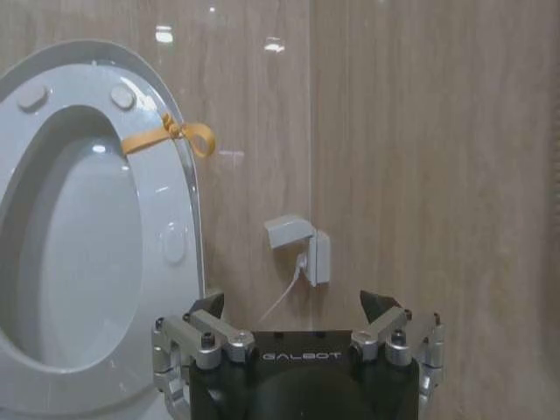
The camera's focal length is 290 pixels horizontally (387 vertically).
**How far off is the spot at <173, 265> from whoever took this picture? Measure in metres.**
0.416 m

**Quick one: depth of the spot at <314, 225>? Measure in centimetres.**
81.7 cm

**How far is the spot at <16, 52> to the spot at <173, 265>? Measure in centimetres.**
65.4 cm

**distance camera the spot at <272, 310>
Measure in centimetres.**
80.0 cm

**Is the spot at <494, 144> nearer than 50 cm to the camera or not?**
yes

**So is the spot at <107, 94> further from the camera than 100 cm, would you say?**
no

